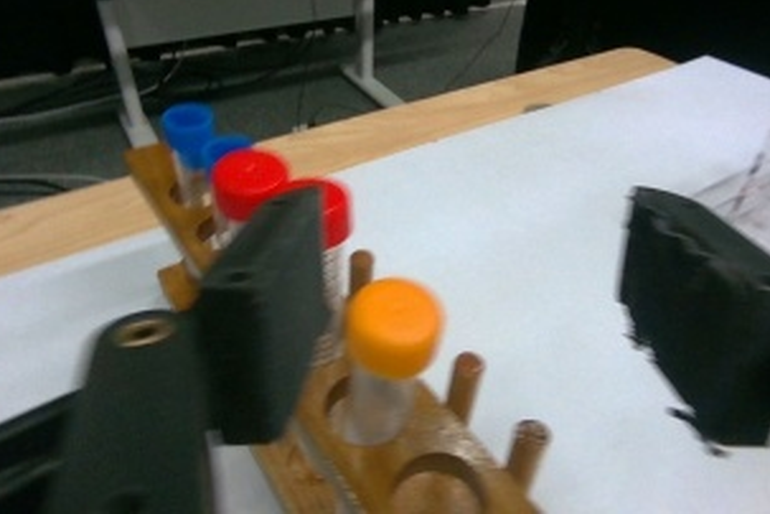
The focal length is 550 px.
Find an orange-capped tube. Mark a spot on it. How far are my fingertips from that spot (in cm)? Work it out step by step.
Where the fingertips would meet: at (471, 246), depth: about 11.4 cm
Orange-capped tube: at (392, 311), depth: about 12.4 cm
Forward = object depth - fingertip depth = 12.4 - 11.4 = 1.0 cm
Right of the fingertips: about -1.7 cm
Down from the fingertips: about 1.5 cm
Distance = sqrt(forward^2 + right^2 + down^2) = sqrt(1.0^2 + (-1.7)^2 + 1.5^2) = 2.5 cm
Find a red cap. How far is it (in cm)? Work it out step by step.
Pixel: (250, 174)
Edges: (219, 205), (271, 153)
Span in the image = sqrt((271 - 219)^2 + (205 - 153)^2) = 74 px
Real span: about 2.1 cm
Distance from the camera = focal length * real span / span in the image = 550 * 2.1 / 74 = 15.6 cm
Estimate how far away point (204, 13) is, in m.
1.568
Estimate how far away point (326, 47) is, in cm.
221.6
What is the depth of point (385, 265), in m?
0.319
